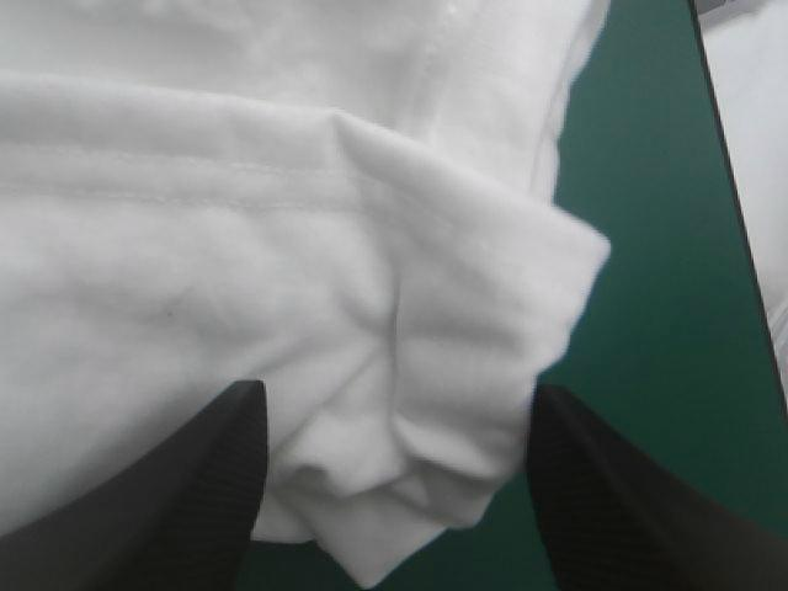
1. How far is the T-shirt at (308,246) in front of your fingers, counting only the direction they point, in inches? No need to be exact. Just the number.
1
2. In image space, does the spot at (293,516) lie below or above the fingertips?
below
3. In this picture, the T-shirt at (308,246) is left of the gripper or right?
left
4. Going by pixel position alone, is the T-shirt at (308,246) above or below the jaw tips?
above
